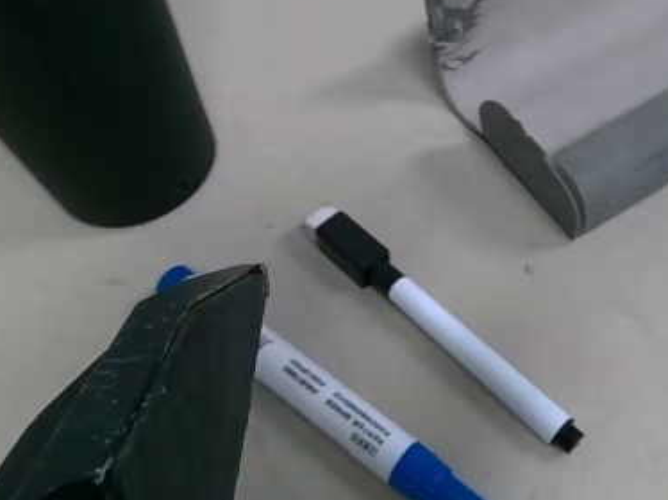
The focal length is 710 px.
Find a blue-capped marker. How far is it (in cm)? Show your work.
Position in the image: (372, 440)
Endpoints: (360, 463), (392, 422)
Size in pixels = sqrt((392 - 360)**2 + (463 - 422)**2) = 52 px
True size ~ 1.3 cm
Distance from the camera = focal length * true size / size in pixels = 710 * 1.3 / 52 = 17.8 cm
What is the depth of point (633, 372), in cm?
19.9
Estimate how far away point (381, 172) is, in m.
0.246
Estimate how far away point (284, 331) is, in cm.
21.1
